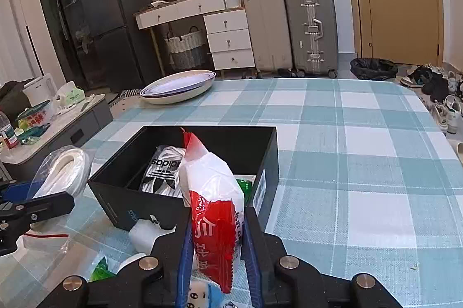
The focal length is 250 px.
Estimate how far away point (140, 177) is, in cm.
34.7
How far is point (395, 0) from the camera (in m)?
1.584
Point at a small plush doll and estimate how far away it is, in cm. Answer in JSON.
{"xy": [205, 296], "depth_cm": 19.0}
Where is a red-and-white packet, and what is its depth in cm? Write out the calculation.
Location: (215, 201)
Edge pixels: (192, 215), (243, 204)
Size in pixels = √((243 − 192)² + (215 − 204)²) = 52 px
Physical size ≈ 2.3 cm
Depth = focal length × physical size ÷ size in pixels = 250 × 2.3 ÷ 52 = 11.1 cm
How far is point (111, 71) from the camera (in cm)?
263.2
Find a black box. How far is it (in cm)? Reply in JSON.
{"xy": [249, 149], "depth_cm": 31.7}
